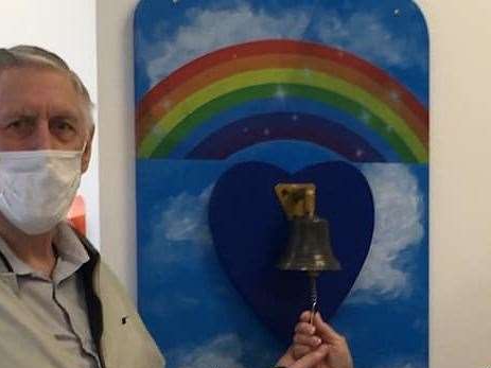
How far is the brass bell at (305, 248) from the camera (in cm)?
215.2
